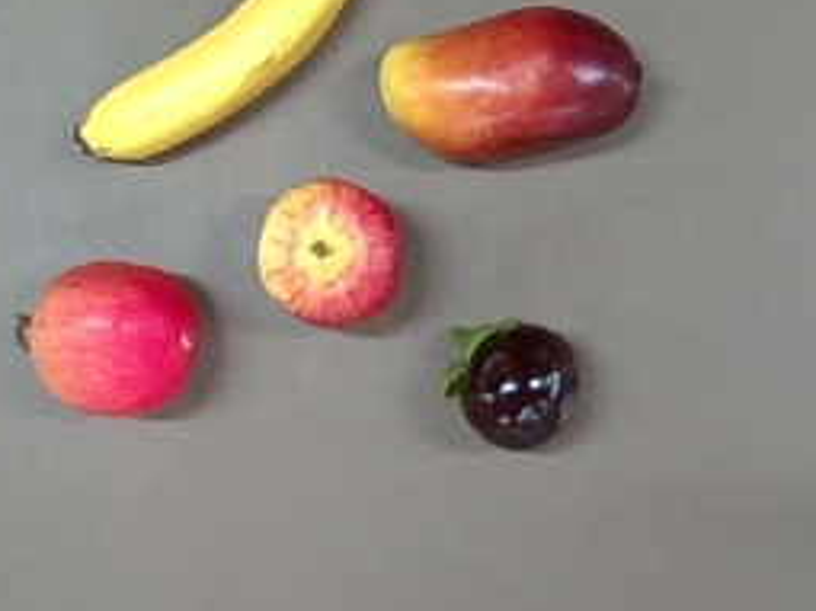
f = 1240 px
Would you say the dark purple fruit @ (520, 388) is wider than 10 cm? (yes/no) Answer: No
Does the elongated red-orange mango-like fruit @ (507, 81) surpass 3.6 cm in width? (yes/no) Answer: Yes
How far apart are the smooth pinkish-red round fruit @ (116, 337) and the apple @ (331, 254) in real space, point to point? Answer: 10.7 cm
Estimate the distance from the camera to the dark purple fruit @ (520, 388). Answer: 58.4 cm
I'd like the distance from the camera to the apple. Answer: 57.0 cm
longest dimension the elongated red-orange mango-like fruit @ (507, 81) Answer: 11.9 cm
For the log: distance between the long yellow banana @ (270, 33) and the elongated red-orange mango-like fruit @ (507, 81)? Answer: 11.6 cm
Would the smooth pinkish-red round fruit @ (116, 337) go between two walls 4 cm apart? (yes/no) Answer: No
